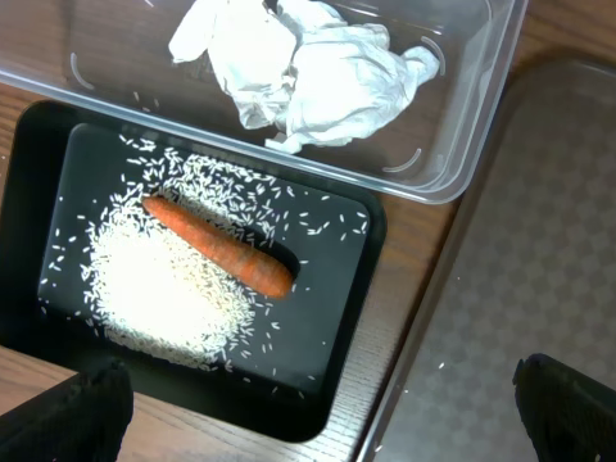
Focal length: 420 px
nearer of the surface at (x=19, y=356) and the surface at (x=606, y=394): the surface at (x=606, y=394)
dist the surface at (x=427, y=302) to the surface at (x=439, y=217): 6.5 cm
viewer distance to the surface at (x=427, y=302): 31.4 cm
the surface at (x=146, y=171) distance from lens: 33.2 cm
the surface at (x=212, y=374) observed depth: 33.9 cm
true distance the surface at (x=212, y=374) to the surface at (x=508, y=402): 23.3 cm
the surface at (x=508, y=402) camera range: 31.2 cm
